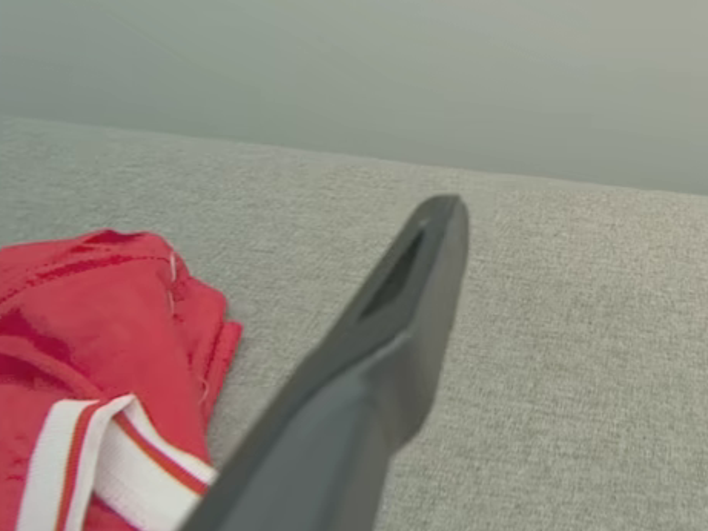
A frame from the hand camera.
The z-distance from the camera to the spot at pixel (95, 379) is 10.2 inches.
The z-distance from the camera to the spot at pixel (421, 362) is 3.5 inches.
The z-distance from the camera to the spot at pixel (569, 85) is 21.2 inches.
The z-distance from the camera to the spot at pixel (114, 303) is 10.9 inches.
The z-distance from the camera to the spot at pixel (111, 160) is 16.9 inches.
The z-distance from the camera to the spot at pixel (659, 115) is 20.4 inches.
